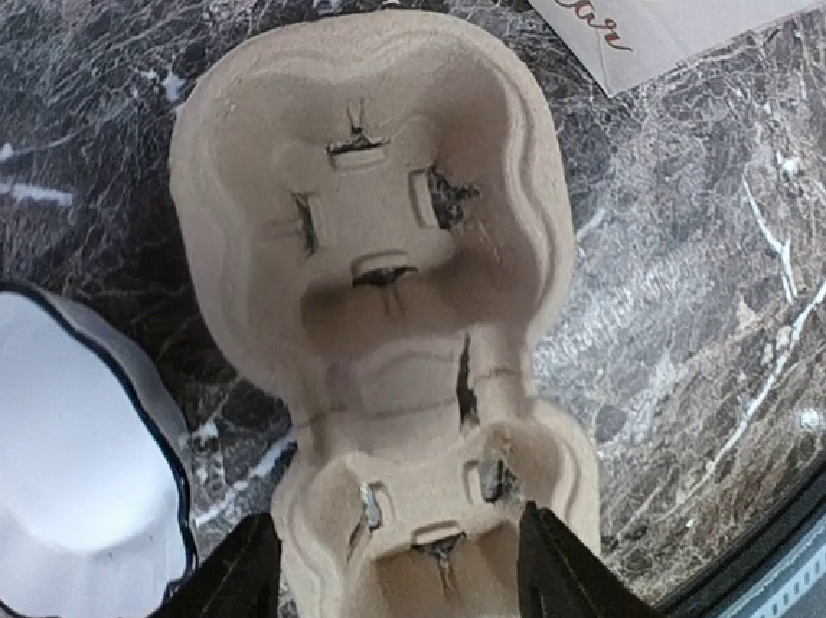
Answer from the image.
Q: Is the bare marble neither right of the centre nor in the exact middle of the photo?
A: no
Q: If a robot asked for the item further left, in the camera's view, chose wrongly, which did it take, the brown pulp cup carrier or the bare marble?
A: the bare marble
